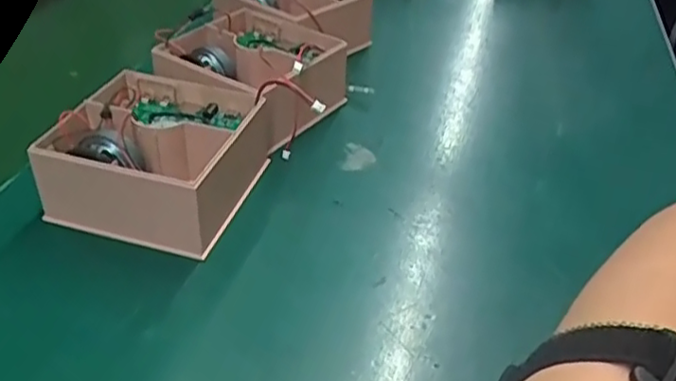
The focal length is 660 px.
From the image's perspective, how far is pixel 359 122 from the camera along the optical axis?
500 millimetres

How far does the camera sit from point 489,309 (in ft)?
1.14

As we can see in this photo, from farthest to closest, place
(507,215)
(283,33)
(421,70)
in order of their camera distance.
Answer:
(421,70) → (283,33) → (507,215)

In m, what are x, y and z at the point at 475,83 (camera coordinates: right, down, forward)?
(0.111, -0.086, 0.530)

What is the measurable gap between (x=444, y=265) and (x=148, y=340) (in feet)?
0.52

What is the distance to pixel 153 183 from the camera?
339mm

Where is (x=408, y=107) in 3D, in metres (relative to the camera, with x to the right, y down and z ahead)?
(0.056, -0.066, 0.527)

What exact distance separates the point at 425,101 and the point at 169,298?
28.6cm

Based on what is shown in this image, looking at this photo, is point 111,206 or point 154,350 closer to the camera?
point 154,350

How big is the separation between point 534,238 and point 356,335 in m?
0.13

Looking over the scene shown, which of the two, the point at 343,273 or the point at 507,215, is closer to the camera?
the point at 343,273

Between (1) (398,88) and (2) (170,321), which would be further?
(1) (398,88)

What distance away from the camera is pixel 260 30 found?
52.3 centimetres

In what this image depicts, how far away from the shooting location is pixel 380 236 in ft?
1.27

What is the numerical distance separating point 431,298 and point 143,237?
6.32 inches

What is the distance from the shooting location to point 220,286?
34.9 cm

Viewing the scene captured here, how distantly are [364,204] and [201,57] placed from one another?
0.16 m

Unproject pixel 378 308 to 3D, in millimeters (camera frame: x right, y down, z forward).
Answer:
(21, 61, 342)

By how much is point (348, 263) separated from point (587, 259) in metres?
0.14

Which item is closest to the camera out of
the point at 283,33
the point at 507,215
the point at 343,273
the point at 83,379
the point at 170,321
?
the point at 83,379

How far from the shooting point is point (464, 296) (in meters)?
0.35

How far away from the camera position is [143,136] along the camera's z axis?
15.00 inches

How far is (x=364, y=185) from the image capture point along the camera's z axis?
16.61 inches
